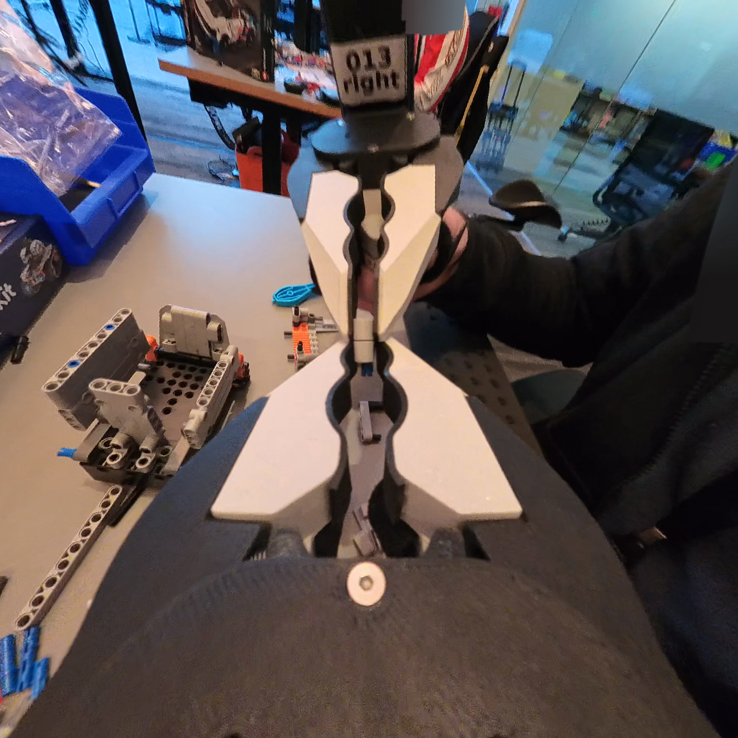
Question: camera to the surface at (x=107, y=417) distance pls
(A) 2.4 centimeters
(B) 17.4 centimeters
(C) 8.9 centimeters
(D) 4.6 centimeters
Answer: (B) 17.4 centimeters

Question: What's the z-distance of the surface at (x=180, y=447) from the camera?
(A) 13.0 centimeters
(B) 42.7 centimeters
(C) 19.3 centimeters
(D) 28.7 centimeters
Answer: (C) 19.3 centimeters

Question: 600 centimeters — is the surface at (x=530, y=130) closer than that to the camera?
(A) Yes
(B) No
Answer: (A) Yes

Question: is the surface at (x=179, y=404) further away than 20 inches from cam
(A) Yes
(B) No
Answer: (B) No

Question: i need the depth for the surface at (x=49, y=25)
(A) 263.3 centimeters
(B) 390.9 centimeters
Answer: (A) 263.3 centimeters

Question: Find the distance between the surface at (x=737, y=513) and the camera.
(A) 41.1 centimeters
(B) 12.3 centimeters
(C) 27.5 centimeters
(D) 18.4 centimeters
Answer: (D) 18.4 centimeters

